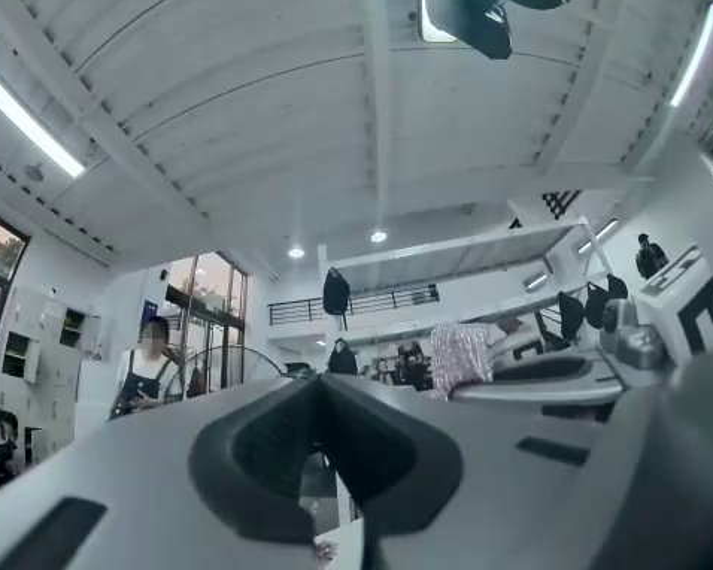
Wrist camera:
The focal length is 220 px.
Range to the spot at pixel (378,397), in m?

About 0.086 m

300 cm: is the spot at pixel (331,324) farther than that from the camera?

No

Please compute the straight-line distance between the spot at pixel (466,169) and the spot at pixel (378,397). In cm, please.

About 268.7 cm

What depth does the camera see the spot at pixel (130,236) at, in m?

About 1.895 m

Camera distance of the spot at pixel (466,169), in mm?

About 2154 mm

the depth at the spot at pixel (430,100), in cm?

About 138.7 cm

